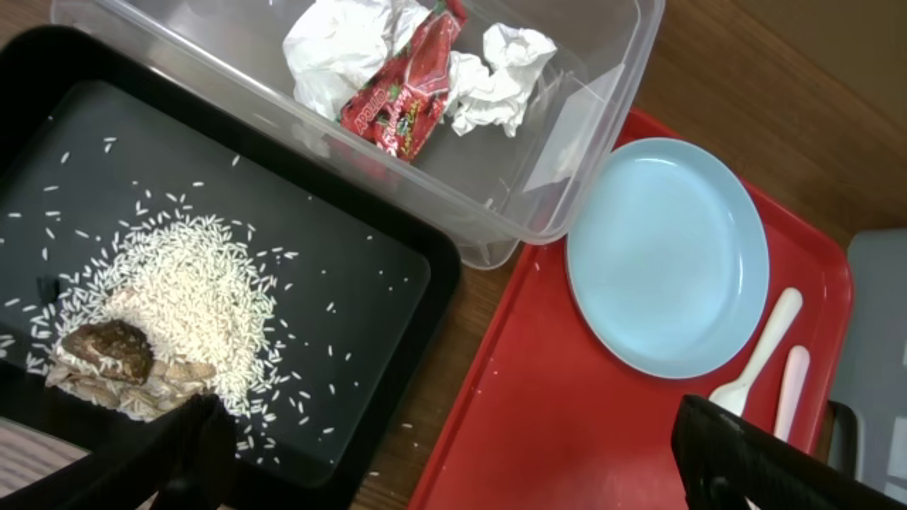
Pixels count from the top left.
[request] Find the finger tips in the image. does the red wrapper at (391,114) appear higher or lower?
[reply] The red wrapper at (391,114) is higher in the image.
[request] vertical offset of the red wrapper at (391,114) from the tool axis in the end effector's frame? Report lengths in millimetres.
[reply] In the gripper frame, the vertical correction needed to align with the red wrapper at (391,114) is 24 mm up.
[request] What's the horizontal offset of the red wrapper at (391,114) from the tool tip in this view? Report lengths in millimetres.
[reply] Approximately 41 mm to the left.
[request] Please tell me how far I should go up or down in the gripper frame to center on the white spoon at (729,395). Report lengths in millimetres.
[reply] The TCP, moving up or down in the tool frame to center on the white spoon at (729,395), needs to go 186 mm down.
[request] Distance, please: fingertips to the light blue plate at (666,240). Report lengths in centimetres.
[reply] Around 32.8 cm, I'd say.
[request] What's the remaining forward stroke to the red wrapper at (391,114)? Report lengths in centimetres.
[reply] The red wrapper at (391,114) is 23.8 cm ahead.
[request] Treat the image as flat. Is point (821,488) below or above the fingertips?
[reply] Point (821,488) appears below the fingertips in the image.
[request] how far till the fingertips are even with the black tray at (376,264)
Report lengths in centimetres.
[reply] 20.4 cm from the fingertips.
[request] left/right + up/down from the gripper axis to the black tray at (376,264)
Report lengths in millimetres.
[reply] In the gripper frame, pointing the fingers straight at the black tray at (376,264) calls for a shift of 52 mm to the left and 68 mm down.
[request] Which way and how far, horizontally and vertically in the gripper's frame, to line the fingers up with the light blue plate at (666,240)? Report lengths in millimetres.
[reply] Move 171 mm to the right and 79 mm down.
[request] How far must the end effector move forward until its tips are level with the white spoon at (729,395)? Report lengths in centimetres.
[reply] Around 20.5 cm forward.
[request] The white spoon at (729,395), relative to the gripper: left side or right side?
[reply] Going by the photo, right.
